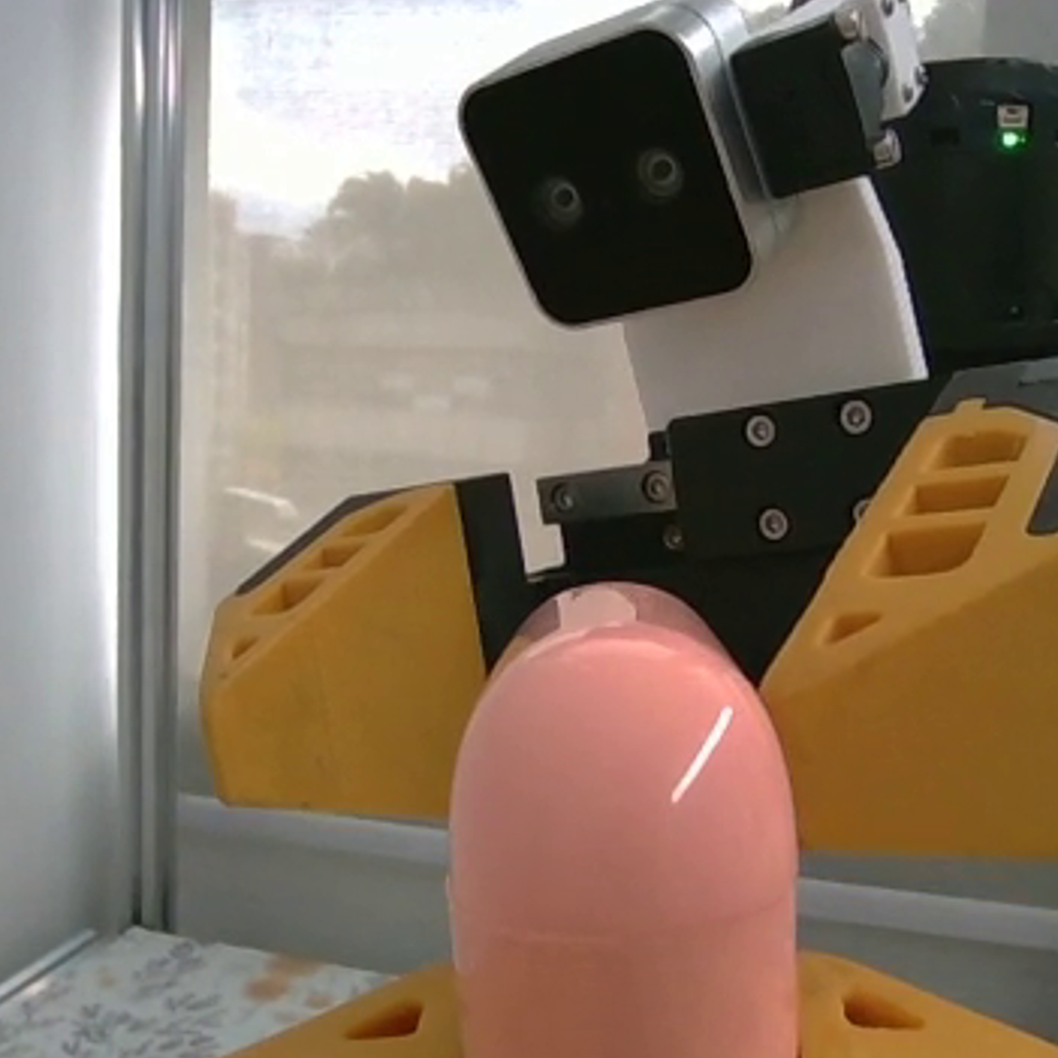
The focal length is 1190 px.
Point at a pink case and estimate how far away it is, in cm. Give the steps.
Pixel: (619, 809)
Edge pixels: (457, 948), (794, 942)
Apparent size = √((794 - 457)² + (948 - 942)²) = 337 px
Physical size ≈ 2.0 cm
Distance = focal length · physical size / apparent size = 1190 · 2.0 / 337 = 7.1 cm
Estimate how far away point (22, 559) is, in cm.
77.9
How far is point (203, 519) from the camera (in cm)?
89.6
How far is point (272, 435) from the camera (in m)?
0.88
